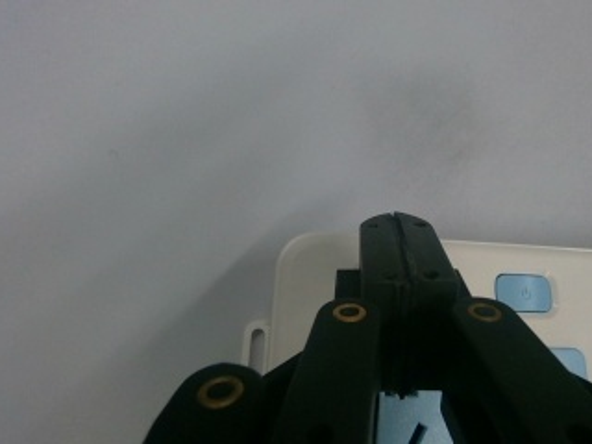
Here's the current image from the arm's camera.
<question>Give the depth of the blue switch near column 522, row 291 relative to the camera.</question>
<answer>125 millimetres</answer>
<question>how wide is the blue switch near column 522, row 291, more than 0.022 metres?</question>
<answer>No</answer>
